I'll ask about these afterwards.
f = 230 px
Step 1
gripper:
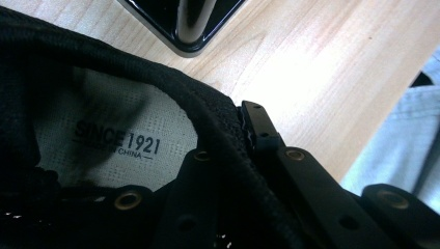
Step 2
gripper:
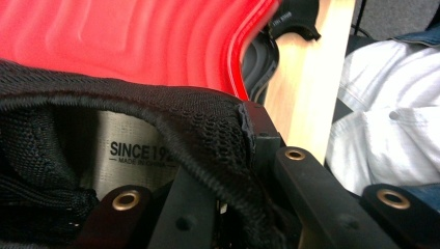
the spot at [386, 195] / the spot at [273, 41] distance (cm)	42
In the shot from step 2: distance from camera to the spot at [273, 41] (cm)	44
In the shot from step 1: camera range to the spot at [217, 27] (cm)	15
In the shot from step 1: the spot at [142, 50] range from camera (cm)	15
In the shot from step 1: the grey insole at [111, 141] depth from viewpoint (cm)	13
